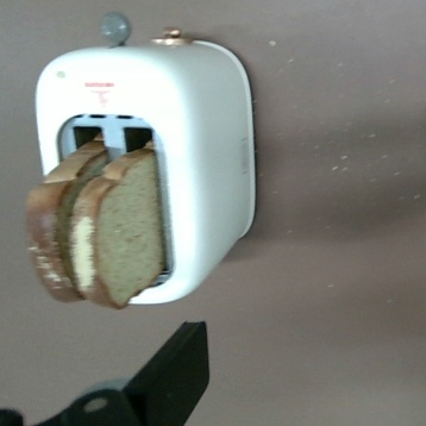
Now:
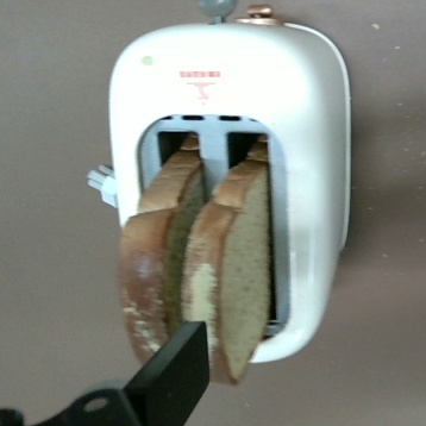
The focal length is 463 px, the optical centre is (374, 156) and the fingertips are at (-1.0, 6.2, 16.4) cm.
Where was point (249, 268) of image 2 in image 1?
[132, 226]
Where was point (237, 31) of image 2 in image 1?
[128, 53]
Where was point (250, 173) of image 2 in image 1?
[137, 157]
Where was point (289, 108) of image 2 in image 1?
[167, 110]
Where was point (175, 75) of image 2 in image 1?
[81, 85]
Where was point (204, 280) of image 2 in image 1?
[84, 228]
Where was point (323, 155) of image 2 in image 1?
[197, 145]
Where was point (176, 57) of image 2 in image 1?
[82, 72]
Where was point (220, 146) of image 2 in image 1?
[119, 138]
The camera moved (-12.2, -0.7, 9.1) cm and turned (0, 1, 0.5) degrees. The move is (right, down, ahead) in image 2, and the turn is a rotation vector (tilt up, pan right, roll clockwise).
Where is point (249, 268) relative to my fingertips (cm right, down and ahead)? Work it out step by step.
In image 1: (132, 226)
Lens distortion: small
With the camera's turn undone = (132, 226) rotated by (0, -1, -0.5) degrees = (122, 229)
Shift in x = 122 - 249 = -127 px
Pixels from centre = 122 - 374 = -252 px
Depth = (focal length * move right - pixels from centre * move ahead) / shift = (463 * (-12.2) - (-252) * 9.1) / (-127) = (-5648.6 - (-2293.2)) / (-127) = -3355.4 / (-127) = 26.4 cm
Right of the camera = (x - centre x) * depth / focal length = (249 - 374) * 26.4 / 463 = -7.1 cm
Down from the camera = (y - centre y) * depth / focal length = (268 - 156) * 26.4 / 463 = 6.4 cm
From the fingertips = (right, down, depth) - fingertips = (-7.1, 6.4, 26.4) - (-1.0, 6.2, 16.4) = (-6.1, 0.2, 10.0) cm
Between the fingers? no
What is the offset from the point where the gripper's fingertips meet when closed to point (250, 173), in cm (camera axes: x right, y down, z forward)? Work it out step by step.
In image 1: (137, 157)
Lens distortion: small
With the camera's turn undone = (137, 157) rotated by (0, -1, -0.5) degrees = (127, 159)
Shift in x = 127 - 250 = -123 px
Pixels from centre = 127 - 374 = -247 px
Depth = (focal length * move right - pixels from centre * move ahead) / shift = (463 * (-12.2) - (-247) * 9.1) / (-123) = (-5648.6 - (-2247.7)) / (-123) = -3400.9 / (-123) = 27.6 cm
Right of the camera = (x - centre x) * depth / focal length = (250 - 374) * 27.6 / 463 = -7.4 cm
Down from the camera = (y - centre y) * depth / focal length = (173 - 156) * 27.6 / 463 = 1.0 cm
From the fingertips = (right, down, depth) - fingertips = (-7.4, 1.0, 27.6) - (-1.0, 6.2, 16.4) = (-6.4, -5.2, 11.2) cm
Between the fingers? no
